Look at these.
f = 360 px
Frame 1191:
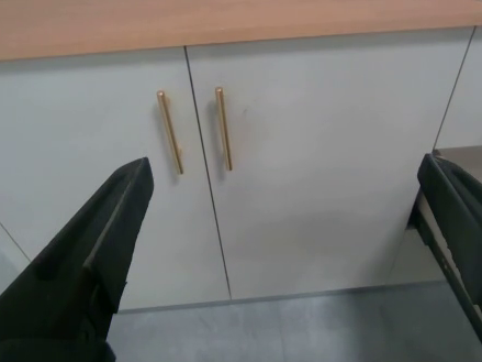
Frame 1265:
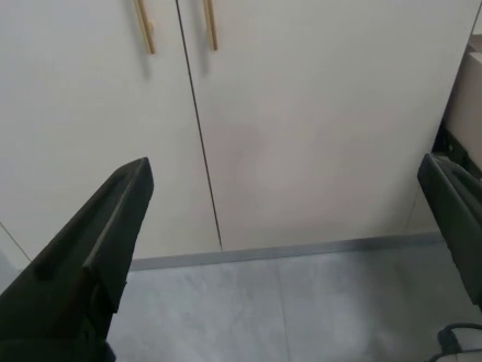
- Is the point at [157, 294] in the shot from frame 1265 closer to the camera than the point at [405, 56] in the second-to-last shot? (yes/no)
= no
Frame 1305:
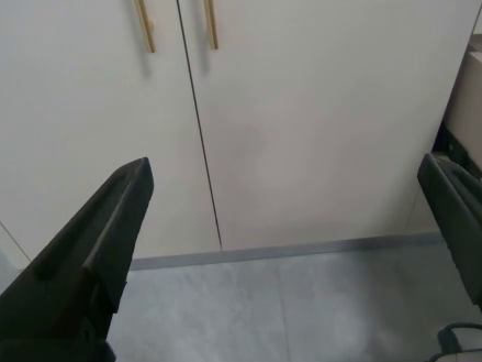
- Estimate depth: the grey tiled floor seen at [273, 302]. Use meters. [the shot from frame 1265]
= 0.781
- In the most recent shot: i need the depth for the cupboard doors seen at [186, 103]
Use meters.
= 0.535
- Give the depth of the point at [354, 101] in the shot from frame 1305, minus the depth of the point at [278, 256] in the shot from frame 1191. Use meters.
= -0.243
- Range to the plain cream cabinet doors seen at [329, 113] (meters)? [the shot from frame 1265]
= 0.559
